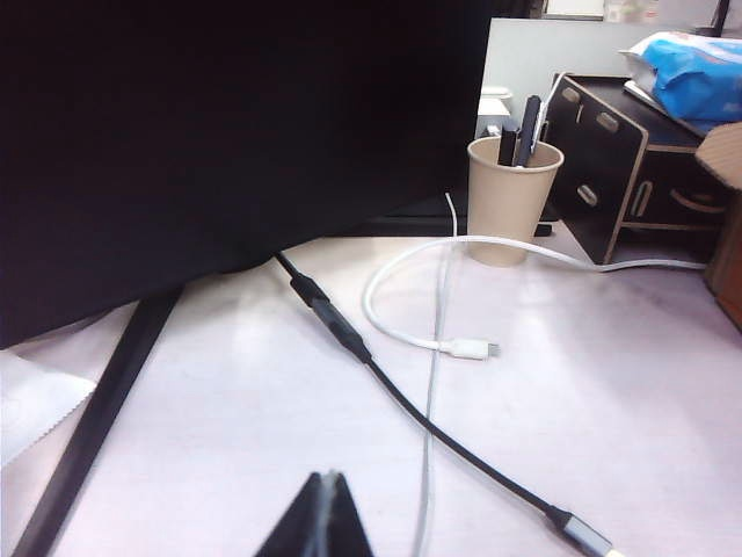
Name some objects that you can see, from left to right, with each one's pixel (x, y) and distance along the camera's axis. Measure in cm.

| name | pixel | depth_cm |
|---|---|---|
| white tissue | [35, 398] | 30.0 |
| black monitor | [146, 147] | 27.3 |
| black usb-c cable | [343, 335] | 34.6 |
| white usb cable | [426, 504] | 26.0 |
| white usb cable | [457, 347] | 35.2 |
| beige paper cup | [503, 201] | 41.7 |
| black pen | [508, 151] | 39.1 |
| black pen | [528, 131] | 43.8 |
| black drawer organizer | [630, 172] | 40.8 |
| blue wipes package | [696, 77] | 40.8 |

